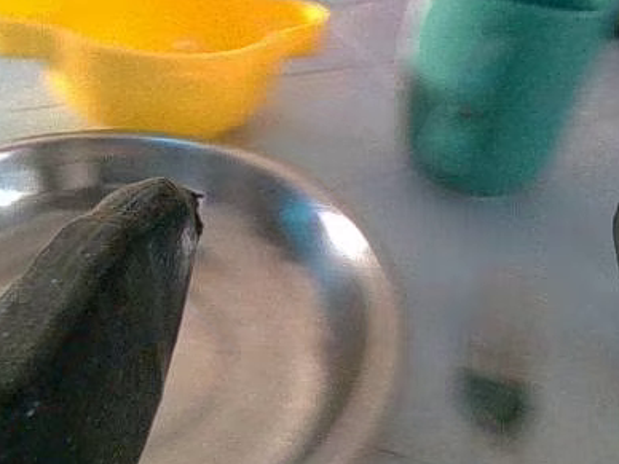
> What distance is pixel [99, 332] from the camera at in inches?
Roughly 2.7 inches from the viewpoint.
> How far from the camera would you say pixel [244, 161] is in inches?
Roughly 9.3 inches.
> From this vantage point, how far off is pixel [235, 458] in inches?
The depth is 7.0 inches.
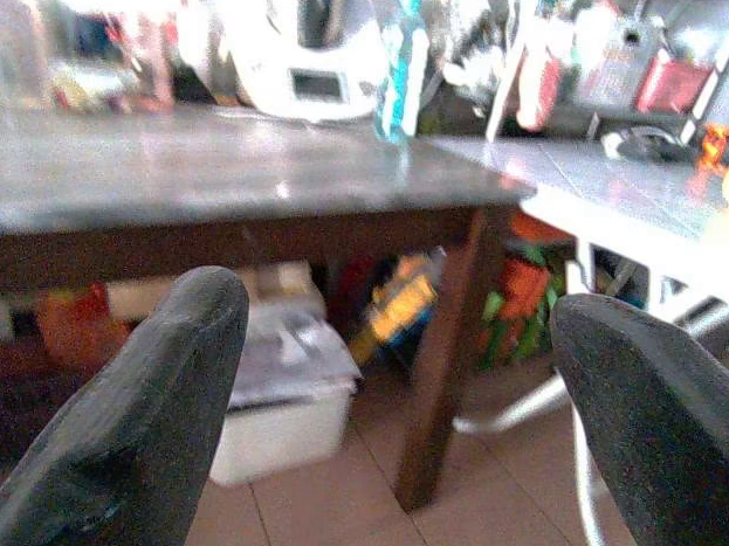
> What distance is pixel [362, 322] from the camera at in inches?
Roughly 43.5 inches from the viewpoint.
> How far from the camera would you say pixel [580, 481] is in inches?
Roughly 34.4 inches.
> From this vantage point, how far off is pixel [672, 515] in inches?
The depth is 2.6 inches.
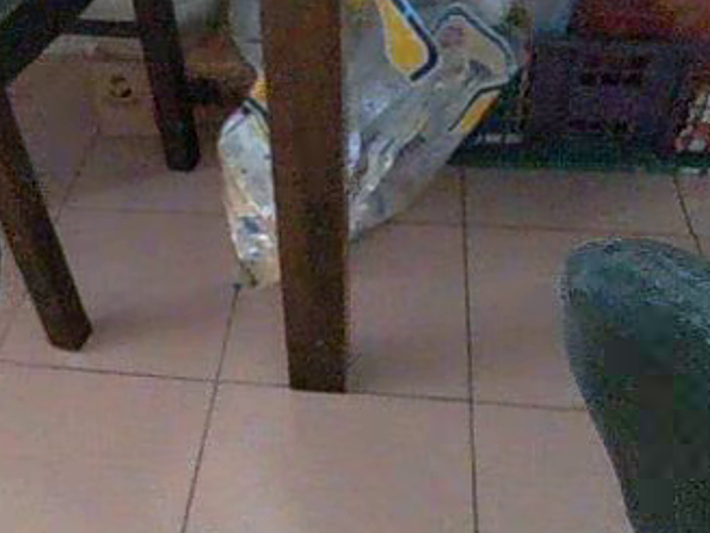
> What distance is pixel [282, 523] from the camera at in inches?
Roughly 33.5 inches from the viewpoint.
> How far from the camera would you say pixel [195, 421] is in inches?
Roughly 36.1 inches.
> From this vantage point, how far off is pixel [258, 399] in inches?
The depth is 36.9 inches.
